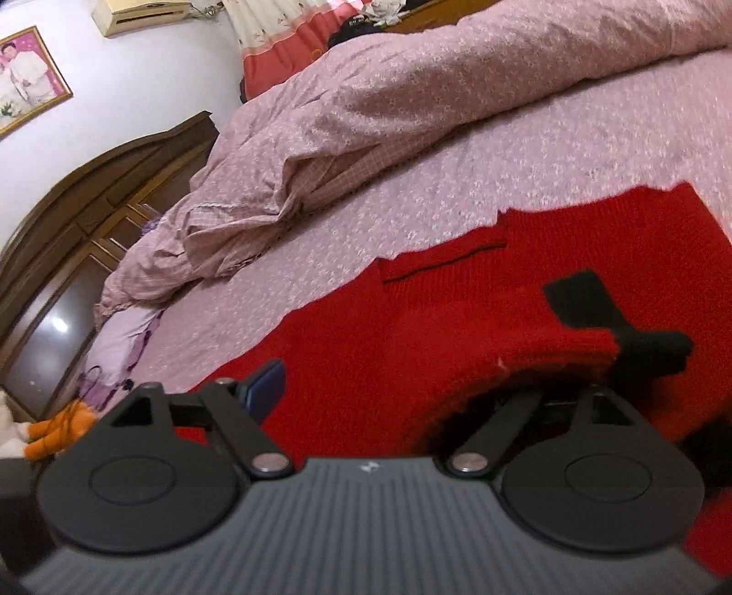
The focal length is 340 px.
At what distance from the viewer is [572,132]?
0.336 metres

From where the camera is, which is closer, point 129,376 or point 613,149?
point 613,149

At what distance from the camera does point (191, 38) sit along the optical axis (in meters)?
1.795

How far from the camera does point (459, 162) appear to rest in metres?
0.442

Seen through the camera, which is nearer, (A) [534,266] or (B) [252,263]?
(A) [534,266]

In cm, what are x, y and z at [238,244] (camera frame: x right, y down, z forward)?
(-26.2, -7.6, 63.2)

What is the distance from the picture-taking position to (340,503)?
0.152ft

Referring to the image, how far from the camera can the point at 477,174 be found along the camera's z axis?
389mm

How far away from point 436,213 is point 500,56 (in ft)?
0.910

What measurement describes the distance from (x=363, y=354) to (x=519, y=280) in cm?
13.6

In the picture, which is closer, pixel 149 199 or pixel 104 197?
pixel 104 197

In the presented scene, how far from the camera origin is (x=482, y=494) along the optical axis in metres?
0.047

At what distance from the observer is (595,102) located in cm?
34.9

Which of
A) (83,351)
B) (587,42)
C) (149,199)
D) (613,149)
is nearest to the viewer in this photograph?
(613,149)

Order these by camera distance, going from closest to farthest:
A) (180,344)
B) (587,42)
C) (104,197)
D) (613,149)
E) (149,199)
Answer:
(613,149) < (587,42) < (180,344) < (104,197) < (149,199)

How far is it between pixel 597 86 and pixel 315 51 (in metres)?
2.266

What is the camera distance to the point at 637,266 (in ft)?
0.553

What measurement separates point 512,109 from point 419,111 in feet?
0.510

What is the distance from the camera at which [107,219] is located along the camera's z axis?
1.152m

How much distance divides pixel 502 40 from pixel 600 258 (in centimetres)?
39.0

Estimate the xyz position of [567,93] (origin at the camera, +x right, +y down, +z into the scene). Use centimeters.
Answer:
(30.8, -29.8, 40.9)

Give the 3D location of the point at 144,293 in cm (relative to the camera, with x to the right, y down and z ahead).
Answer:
(-63.6, 2.8, 79.9)

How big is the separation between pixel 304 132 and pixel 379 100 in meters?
0.140
